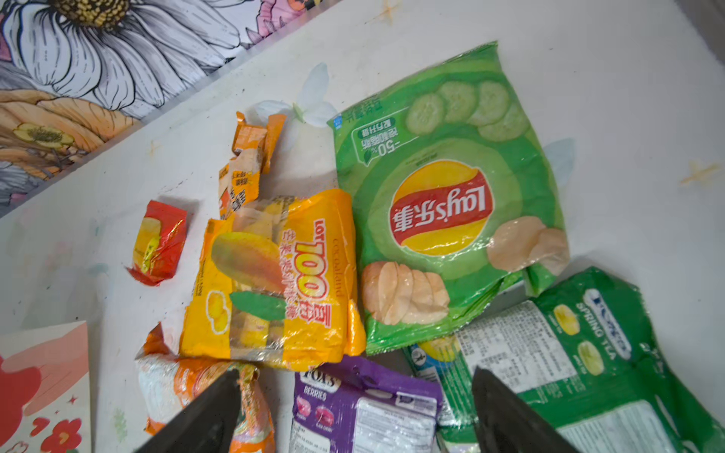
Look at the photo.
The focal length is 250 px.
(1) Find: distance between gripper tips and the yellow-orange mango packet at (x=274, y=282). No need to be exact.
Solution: Looks like 13 cm.
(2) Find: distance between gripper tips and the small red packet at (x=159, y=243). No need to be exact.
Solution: Looks like 32 cm.
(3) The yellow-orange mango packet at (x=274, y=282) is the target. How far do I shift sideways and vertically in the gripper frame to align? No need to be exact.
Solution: You'd move 6 cm left and 4 cm down.
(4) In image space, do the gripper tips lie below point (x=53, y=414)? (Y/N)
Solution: N.
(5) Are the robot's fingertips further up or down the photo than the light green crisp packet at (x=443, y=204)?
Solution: The robot's fingertips are further down in the photo.
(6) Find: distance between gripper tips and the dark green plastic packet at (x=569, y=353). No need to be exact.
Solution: Looks like 16 cm.
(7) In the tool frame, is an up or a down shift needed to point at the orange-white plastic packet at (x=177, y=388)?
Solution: Move down.
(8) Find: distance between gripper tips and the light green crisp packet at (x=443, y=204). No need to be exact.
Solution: Looks like 15 cm.
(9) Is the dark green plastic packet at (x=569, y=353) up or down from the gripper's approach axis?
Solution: You'd move down.
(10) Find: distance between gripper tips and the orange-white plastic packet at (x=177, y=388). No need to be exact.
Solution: Looks like 20 cm.
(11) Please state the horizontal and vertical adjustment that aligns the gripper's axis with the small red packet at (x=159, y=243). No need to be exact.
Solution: The gripper should go 23 cm left and 5 cm down.
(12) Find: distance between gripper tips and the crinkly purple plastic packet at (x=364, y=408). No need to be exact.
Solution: Looks like 12 cm.
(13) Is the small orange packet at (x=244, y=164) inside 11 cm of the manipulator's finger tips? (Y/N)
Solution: N
